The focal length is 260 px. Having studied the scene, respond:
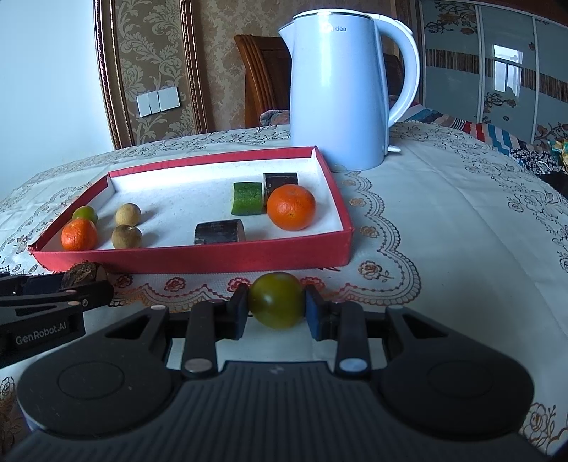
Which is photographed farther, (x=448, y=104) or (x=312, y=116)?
(x=448, y=104)

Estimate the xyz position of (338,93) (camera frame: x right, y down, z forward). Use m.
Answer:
(0.082, -0.172, 0.311)

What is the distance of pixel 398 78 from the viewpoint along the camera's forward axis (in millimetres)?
1944

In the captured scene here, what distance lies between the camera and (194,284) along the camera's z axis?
0.190 meters

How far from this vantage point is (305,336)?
0.147 m

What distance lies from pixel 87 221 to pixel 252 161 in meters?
0.215

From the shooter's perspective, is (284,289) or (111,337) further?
(284,289)

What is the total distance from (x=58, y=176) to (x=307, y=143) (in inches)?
25.19

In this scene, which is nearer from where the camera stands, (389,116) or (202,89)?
(389,116)

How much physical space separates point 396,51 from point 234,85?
1.900 meters

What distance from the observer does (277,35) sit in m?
1.161

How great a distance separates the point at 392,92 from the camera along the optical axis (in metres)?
1.870

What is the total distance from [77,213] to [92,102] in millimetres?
793

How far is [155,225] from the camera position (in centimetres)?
26.6

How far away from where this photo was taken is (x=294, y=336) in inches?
5.83

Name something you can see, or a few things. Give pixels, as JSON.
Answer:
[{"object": "lace-patterned bench", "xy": [443, 227]}]

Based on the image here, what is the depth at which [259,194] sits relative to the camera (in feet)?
0.805

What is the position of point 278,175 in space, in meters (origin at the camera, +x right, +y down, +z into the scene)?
(0.003, -0.049, 0.259)
